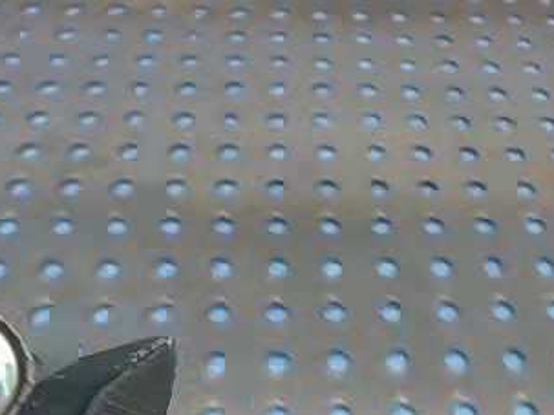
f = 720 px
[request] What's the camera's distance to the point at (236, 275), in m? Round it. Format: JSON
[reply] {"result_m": 0.22}
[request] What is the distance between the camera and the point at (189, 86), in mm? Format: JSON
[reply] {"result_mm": 276}
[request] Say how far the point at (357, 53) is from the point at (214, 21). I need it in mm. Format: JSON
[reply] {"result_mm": 59}
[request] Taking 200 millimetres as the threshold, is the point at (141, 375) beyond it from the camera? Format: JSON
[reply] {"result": false}
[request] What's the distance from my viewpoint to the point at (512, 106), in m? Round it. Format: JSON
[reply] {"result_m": 0.27}
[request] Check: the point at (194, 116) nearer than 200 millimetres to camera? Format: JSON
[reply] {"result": false}
